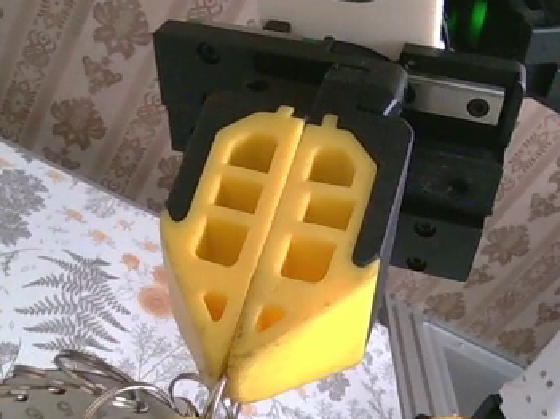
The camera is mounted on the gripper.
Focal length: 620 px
How far apart, point to point, are the surface at 516,418 and the surface at 59,327? Use a full sentence.
=> The Euclidean distance from the surface at 516,418 to the surface at 59,327 measures 41.5 cm.
How far apart, point to point, are the surface at 206,133 and the surface at 241,158? Use a full sentence.
=> The Euclidean distance from the surface at 206,133 to the surface at 241,158 measures 1.0 cm.
How far apart, point to point, are the surface at 133,282 and the surface at 98,78? Use a full sentence.
=> The Euclidean distance from the surface at 133,282 to the surface at 98,78 measures 25.4 cm.
Find the distance between the surface at 133,282 and the camera. Use a full sentence.
=> From the lens, the surface at 133,282 is about 63.6 cm away.
Between the surface at 98,78 and the surface at 396,156, which is at greater depth? Use a full sentence.
=> In this photo, of the surface at 98,78 and the surface at 396,156, the more distant one is the surface at 98,78.
From where the camera is, is the surface at 59,327 the more distant one compared to the surface at 206,133? (Y/N)
=> Y
